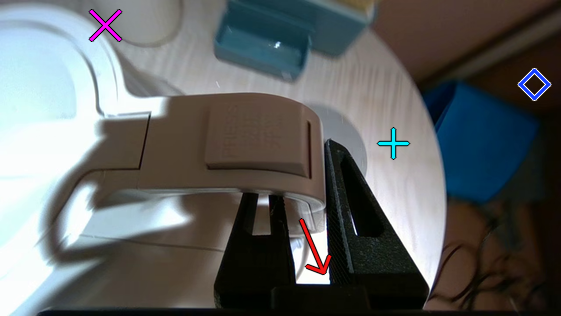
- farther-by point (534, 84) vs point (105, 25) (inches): 11.6
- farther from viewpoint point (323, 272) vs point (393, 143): point (393, 143)
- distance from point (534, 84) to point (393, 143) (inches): 20.3
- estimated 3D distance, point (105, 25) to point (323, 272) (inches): 16.3
